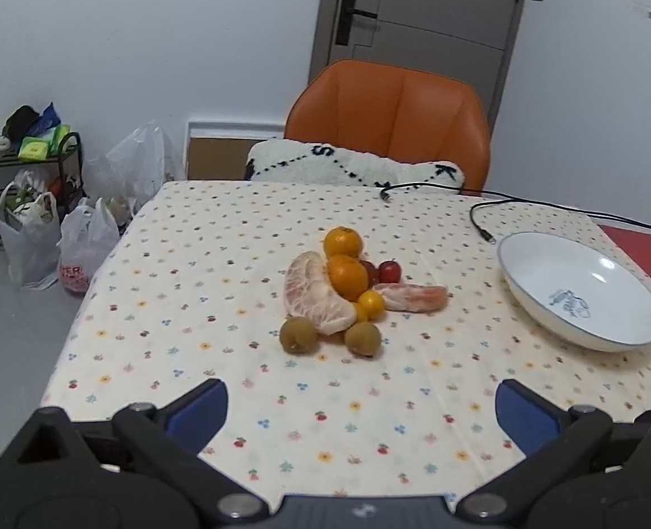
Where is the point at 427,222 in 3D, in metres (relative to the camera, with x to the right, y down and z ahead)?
(0.130, -0.055, 0.530)

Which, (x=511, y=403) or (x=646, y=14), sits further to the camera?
(x=646, y=14)

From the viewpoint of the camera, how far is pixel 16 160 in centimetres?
134.2

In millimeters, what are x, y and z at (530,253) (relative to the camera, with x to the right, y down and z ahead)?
(237, -15, 446)

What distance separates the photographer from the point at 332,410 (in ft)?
0.866

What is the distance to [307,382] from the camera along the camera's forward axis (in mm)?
283

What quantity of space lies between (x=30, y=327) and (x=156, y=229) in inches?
49.19

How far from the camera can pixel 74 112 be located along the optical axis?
1.511 m

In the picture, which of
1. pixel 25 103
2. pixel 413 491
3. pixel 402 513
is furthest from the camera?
pixel 25 103

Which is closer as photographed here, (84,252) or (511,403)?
(511,403)

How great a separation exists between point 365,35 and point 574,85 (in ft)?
2.748

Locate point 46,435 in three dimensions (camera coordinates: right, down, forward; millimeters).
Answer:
(-66, 38, 75)

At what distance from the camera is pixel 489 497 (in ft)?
0.190

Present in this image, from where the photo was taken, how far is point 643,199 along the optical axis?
0.949 m

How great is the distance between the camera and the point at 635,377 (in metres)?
0.308

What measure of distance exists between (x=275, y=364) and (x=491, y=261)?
11.64 inches

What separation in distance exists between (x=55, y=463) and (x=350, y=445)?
206mm

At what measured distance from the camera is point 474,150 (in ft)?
2.824

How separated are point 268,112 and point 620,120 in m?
1.333

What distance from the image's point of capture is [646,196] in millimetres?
938

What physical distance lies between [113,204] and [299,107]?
0.948 m

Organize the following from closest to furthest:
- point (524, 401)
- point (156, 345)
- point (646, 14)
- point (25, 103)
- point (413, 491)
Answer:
point (524, 401), point (413, 491), point (156, 345), point (646, 14), point (25, 103)

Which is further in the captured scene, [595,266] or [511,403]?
[595,266]
